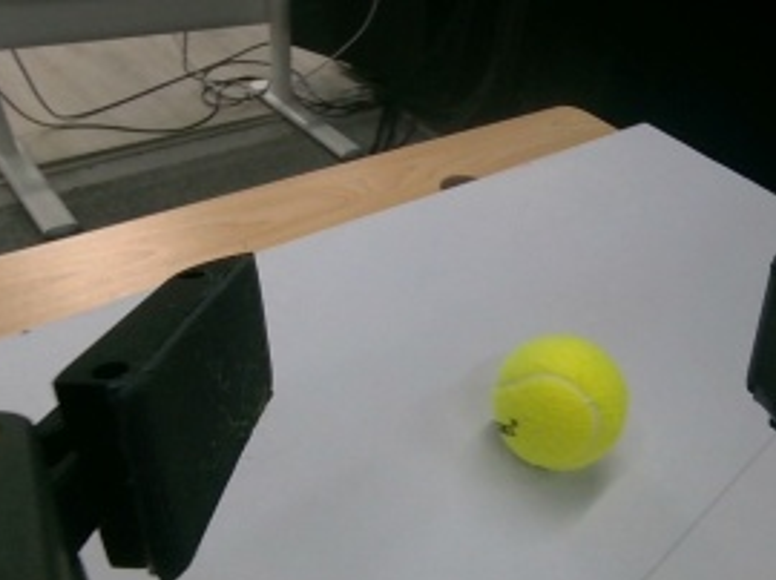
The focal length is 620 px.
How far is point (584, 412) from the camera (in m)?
0.282
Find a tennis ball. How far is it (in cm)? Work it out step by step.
Pixel: (561, 386)
Edges: (561, 334), (561, 469)
Size in the image = 469 - 334 = 135 px
True size ≈ 6.4 cm
Distance = focal length × true size / size in the image = 620 × 6.4 / 135 = 29.4 cm
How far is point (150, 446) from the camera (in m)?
0.069
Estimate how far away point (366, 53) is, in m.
1.960
